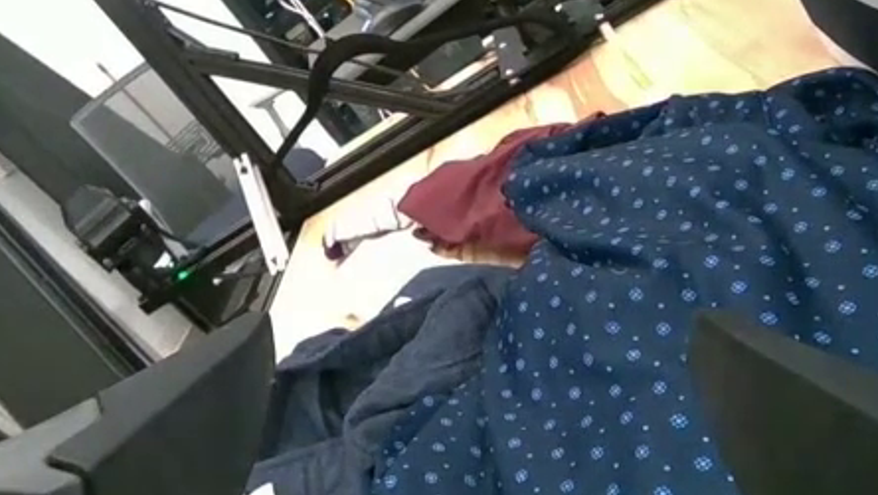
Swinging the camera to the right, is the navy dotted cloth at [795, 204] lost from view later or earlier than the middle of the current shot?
later

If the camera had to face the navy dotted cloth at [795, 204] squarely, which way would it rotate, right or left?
right

